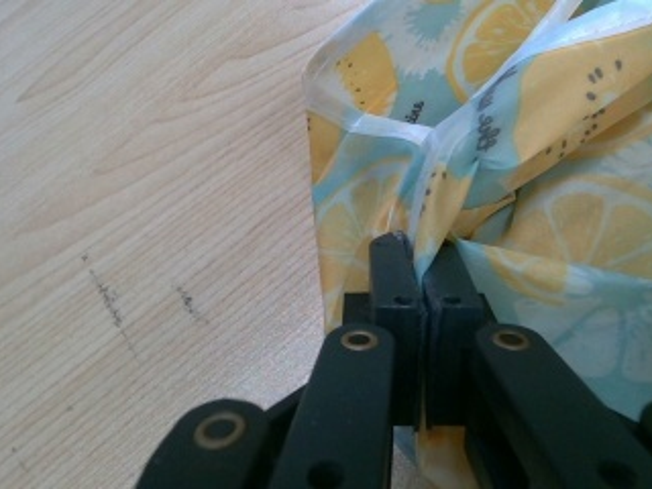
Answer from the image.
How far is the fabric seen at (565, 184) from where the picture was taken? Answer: ~9.9 centimeters
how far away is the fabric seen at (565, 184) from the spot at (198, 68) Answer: ~13.4 centimeters
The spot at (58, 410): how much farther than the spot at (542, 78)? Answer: ~4.7 centimeters
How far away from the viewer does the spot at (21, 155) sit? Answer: ~17.5 centimeters
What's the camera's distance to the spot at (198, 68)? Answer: ~16.8 centimeters
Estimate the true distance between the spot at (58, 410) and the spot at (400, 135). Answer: ~12.6 centimeters
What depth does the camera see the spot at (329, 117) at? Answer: ~12.1 centimeters
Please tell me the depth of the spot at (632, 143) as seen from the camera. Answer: ~9.4 centimeters
